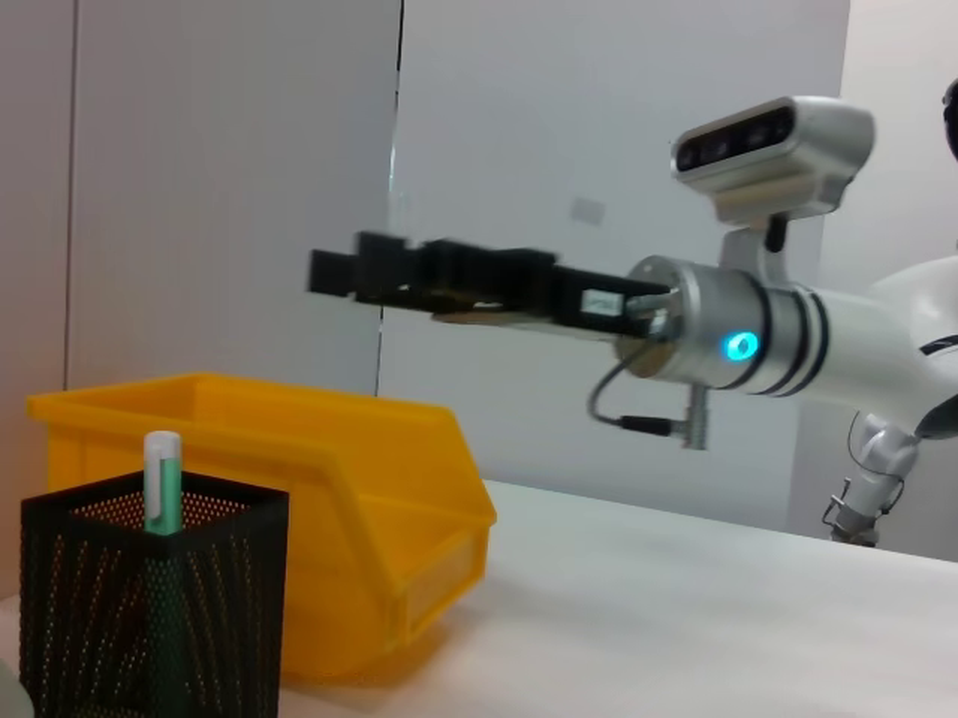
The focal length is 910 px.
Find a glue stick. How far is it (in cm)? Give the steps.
Location: (162, 486)
Opposite edges: (144, 483), (181, 483)
Size in the image = 181 - 144 = 37 px
Physical size: about 1.5 cm
Distance from the camera = focal length * physical size / size in the image = 910 * 1.5 / 37 = 36.9 cm
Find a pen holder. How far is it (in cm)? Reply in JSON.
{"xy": [150, 600], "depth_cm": 31.9}
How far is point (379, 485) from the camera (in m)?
0.555
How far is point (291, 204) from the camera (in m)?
0.739
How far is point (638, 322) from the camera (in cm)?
39.2
